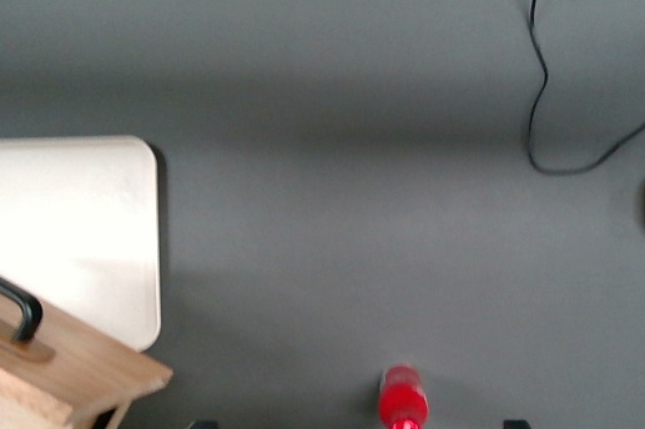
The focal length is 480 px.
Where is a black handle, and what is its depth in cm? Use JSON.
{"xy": [29, 304], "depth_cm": 34.5}
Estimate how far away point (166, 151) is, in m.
0.60
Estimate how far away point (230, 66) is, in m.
0.60
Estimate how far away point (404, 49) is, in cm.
60.6
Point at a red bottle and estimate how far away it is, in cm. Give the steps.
Position in the image: (403, 402)
Edge pixels: (380, 414), (425, 400)
Apparent span = sqrt((425 - 380)^2 + (414 - 400)^2) = 47 px
Real span ≈ 4.9 cm
Depth = focal length * real span / apparent span = 480 * 4.9 / 47 = 50.0 cm
